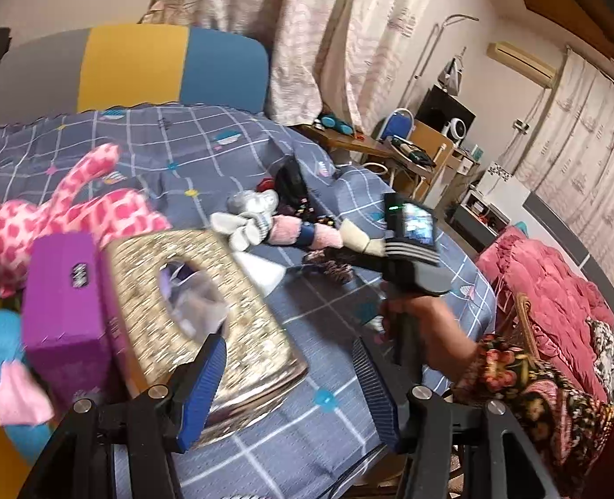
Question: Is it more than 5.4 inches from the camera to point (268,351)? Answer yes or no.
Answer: yes

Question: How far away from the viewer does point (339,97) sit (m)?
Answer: 1.158 meters or so.

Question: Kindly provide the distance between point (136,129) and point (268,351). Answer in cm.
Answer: roughly 73.6 centimeters

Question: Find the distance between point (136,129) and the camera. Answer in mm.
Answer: I'd say 594 millimeters.

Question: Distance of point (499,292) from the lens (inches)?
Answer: That's 34.7 inches.

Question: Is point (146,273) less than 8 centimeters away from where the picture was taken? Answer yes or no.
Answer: no

